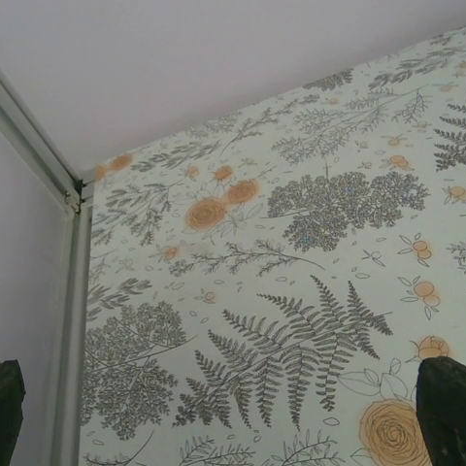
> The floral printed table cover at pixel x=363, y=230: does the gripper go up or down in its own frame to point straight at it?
Down
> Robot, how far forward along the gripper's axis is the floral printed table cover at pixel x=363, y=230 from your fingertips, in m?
0.230 m
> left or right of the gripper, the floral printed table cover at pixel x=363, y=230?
Right
